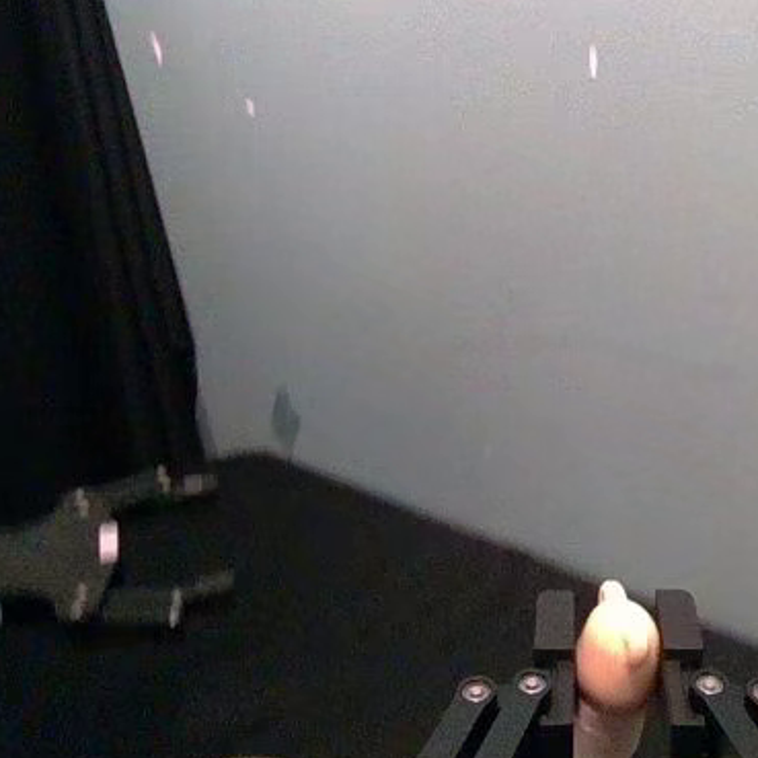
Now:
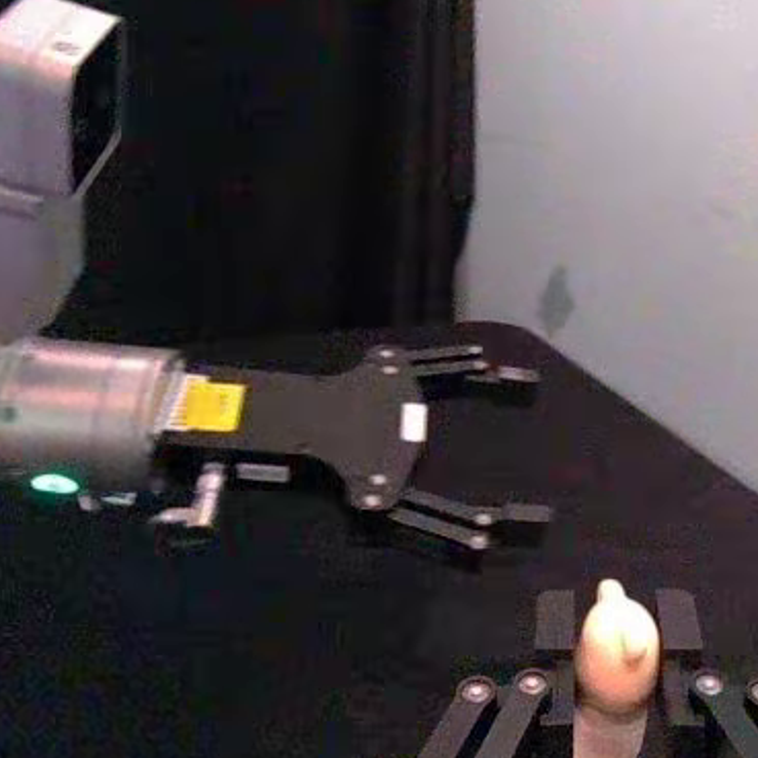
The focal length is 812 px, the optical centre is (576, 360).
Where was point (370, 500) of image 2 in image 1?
[76, 610]
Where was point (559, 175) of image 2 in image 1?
[257, 310]
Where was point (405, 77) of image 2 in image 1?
[96, 253]
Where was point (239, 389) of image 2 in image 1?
out of view
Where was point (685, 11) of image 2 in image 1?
[313, 160]
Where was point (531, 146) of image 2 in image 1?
[228, 291]
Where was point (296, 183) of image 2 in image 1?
[7, 374]
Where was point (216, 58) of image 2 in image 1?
out of view
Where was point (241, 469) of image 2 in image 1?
out of view
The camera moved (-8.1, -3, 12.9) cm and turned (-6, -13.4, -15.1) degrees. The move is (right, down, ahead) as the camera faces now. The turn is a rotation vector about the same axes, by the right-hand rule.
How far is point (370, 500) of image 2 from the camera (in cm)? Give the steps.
In image 1: (76, 610)
Lens distortion: small
Without the rotation = (76, 610) rotated by (6, 13.4, 15.1) degrees = (283, 401)
Parallax in y = 401 − 500 = -99 px
Pixels from centre = 401 − 360 = 41 px
Depth = (focal length × move down − pixels from centre × move ahead) / parallax = (812 × (-3) − 41 × 12.9) / (-99) = (-2436 − 528.9) / (-99) = -2964.9 / (-99) = 29.9 cm
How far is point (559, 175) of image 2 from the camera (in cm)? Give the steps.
In image 1: (257, 310)
Lens distortion: small
Without the rotation = (257, 310) rotated by (6, 13.4, 15.1) degrees = (489, 176)
Parallax in x = 489 − 559 = -70 px
Pixels from centre = 489 − 576 = -87 px
Depth = (focal length × move right − pixels from centre × move ahead) / parallax = (812 × (-8.1) − (-87) × 12.9) / (-70) = (-6577.2 − (-1122.3)) / (-70) = -5454.9 / (-70) = 77.9 cm
